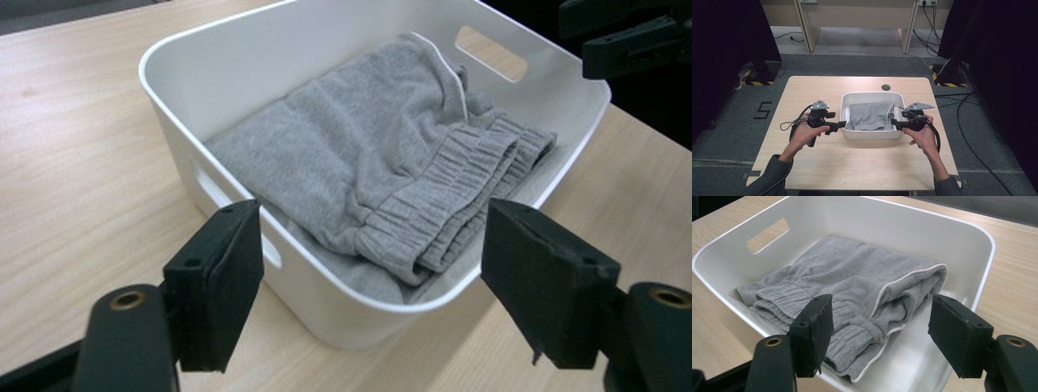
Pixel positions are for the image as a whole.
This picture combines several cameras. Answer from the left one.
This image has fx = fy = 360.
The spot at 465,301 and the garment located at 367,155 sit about 123 mm from each other.
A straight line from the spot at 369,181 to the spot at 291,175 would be 54 mm long.
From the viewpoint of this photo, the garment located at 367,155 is 261 mm away.
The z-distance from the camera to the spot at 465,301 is 244 mm.
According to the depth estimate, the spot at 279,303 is 217 mm from the camera.
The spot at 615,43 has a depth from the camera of 199 mm.
